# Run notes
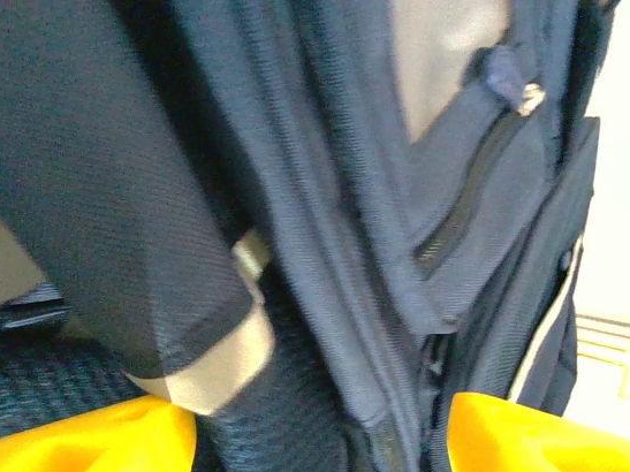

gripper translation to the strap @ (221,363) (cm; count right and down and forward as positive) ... -1.9, -1.7, -0.4
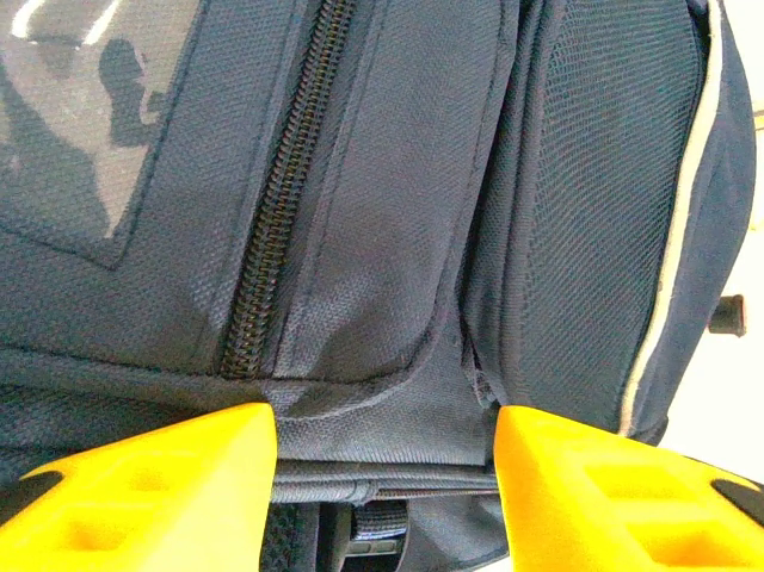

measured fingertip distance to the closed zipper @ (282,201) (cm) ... 5.0
